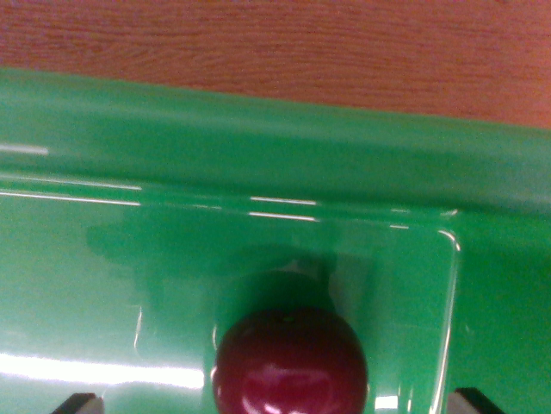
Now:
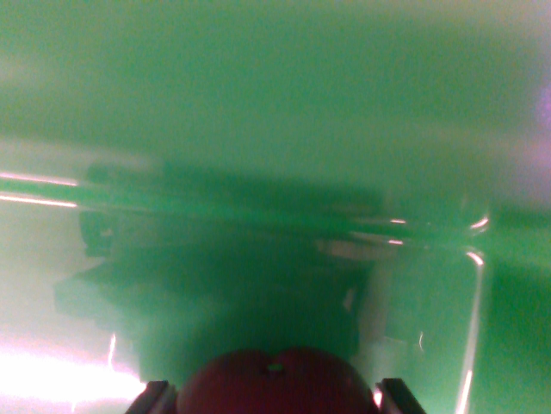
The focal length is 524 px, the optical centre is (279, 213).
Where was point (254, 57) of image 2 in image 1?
[275, 90]
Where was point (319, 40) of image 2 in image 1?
[324, 74]
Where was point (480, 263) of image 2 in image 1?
[453, 239]
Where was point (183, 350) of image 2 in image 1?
[229, 312]
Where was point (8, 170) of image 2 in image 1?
[97, 181]
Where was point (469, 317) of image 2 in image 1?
[447, 282]
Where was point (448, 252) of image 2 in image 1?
[429, 232]
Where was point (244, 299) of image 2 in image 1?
[273, 273]
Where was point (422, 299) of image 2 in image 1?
[409, 269]
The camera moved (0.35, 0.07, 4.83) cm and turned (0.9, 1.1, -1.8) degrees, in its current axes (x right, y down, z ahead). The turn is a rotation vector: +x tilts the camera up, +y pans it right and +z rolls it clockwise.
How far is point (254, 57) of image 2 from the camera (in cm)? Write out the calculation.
Same point in image 1: (275, 90)
Lens distortion: small
Without the rotation = (275, 90) rotated by (-0.9, -1.1, 1.8) degrees = (269, 98)
Parallax in y = 98 - 57 = 41 px
Pixels from centre = 98 - 213 = -115 px
Depth = (focal length * move down - pixels from centre * move ahead) / parallax = (524 * 0.07 - (-115) * 4.83) / 41 = (36.68 - (-555.45)) / 41 = 592.13 / 41 = 14.4 cm
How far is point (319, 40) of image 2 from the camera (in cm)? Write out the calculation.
Same point in image 1: (324, 74)
Lens distortion: small
Without the rotation = (324, 74) rotated by (-0.9, -1.1, 1.8) degrees = (318, 84)
Parallax in y = 84 - 40 = 44 px
Pixels from centre = 84 - 213 = -129 px
Depth = (focal length * move down - pixels from centre * move ahead) / parallax = (524 * 0.07 - (-129) * 4.83) / 44 = (36.68 - (-623.07)) / 44 = 659.75 / 44 = 15.0 cm
